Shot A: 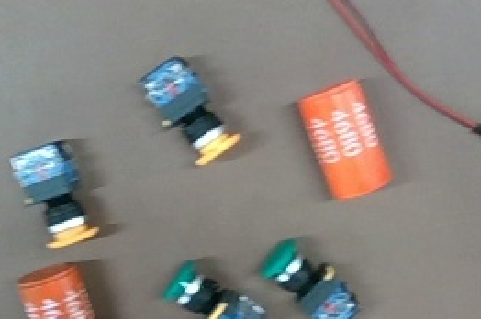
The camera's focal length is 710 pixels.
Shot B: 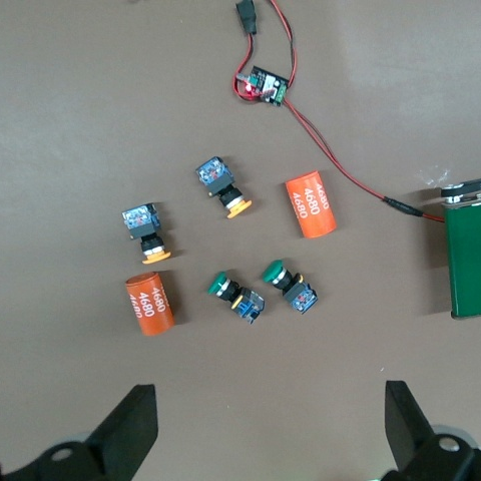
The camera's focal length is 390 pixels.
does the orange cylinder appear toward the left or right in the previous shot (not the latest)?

right

